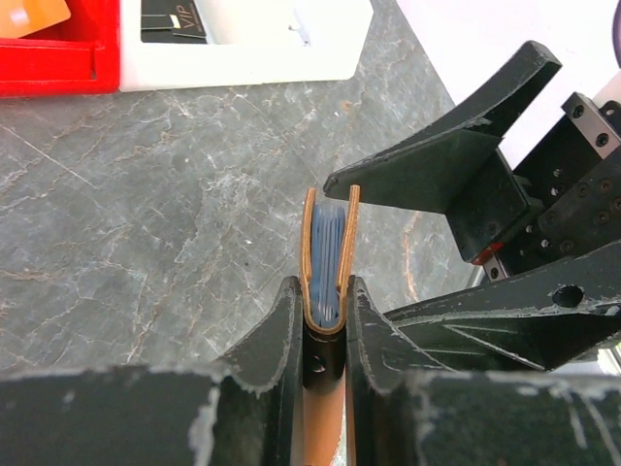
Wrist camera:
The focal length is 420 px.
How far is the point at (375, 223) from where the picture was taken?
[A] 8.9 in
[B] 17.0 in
[B]
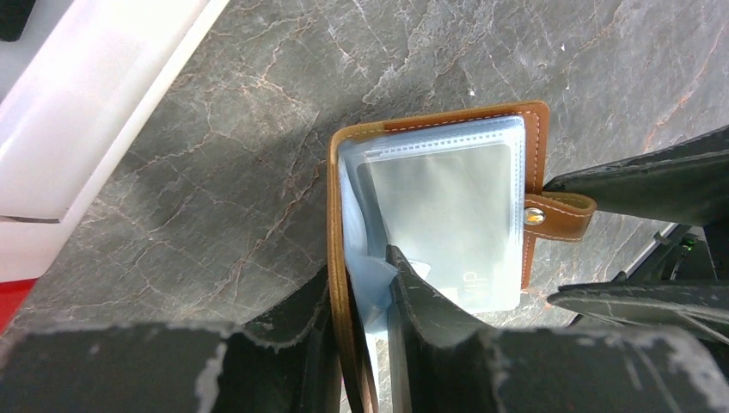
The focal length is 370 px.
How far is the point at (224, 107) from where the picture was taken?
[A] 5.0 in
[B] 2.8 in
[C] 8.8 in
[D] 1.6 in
[A]
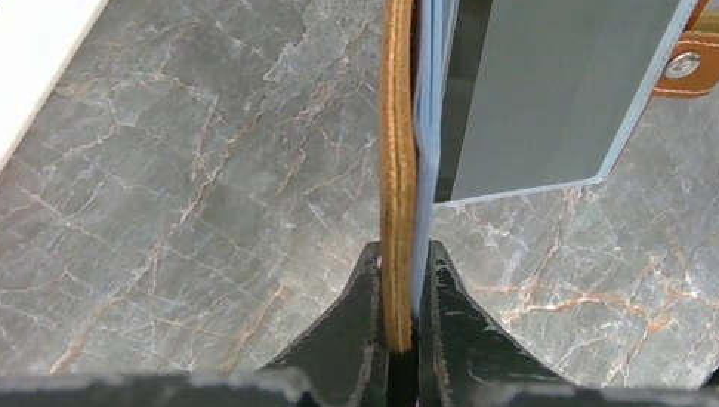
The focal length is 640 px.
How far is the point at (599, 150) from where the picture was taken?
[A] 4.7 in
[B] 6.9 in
[B]
